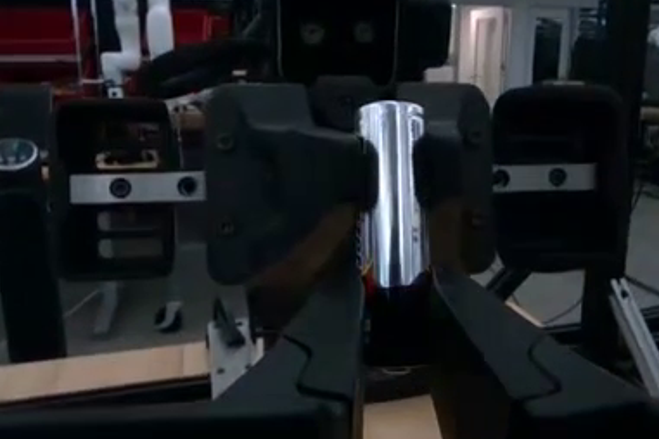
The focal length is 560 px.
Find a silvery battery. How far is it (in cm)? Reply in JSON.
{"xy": [390, 120], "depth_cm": 11.2}
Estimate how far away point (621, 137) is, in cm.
19.0
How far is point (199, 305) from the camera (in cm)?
272.9
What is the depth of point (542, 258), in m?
0.186
